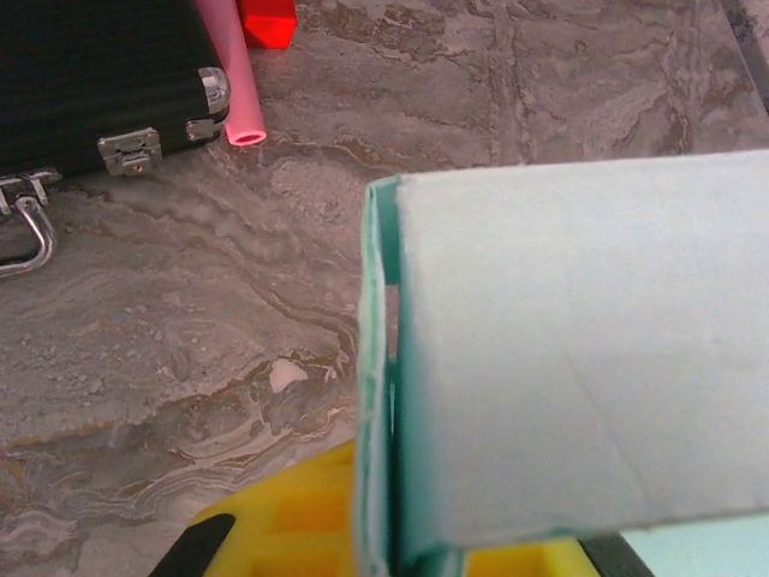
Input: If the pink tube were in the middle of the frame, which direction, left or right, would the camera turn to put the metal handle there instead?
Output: Left.
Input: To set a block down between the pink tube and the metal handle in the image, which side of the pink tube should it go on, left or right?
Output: Left.
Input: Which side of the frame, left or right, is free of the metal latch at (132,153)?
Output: Right.
